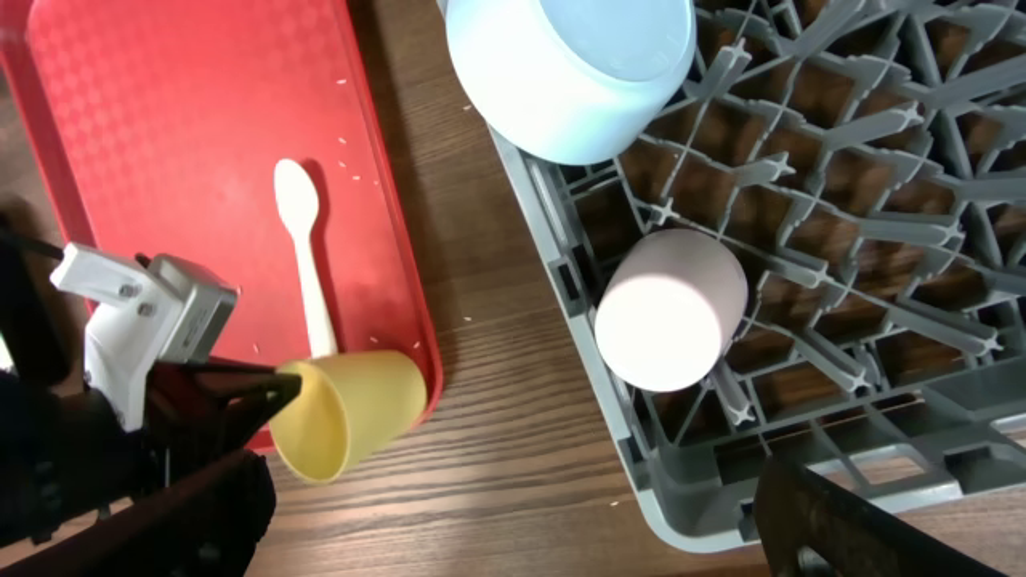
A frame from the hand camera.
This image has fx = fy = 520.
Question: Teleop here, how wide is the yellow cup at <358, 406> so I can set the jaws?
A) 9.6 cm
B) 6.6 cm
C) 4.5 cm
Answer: B) 6.6 cm

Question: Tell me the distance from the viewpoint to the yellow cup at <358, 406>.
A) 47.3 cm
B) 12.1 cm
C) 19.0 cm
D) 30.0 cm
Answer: D) 30.0 cm

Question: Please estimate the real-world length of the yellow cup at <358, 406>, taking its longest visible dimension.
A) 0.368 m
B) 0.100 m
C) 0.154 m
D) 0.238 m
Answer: B) 0.100 m

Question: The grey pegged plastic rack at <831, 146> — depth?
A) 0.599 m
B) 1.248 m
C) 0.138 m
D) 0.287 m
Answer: D) 0.287 m

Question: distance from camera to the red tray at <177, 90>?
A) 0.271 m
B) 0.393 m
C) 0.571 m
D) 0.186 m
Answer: B) 0.393 m

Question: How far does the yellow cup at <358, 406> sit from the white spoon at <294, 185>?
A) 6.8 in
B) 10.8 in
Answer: A) 6.8 in

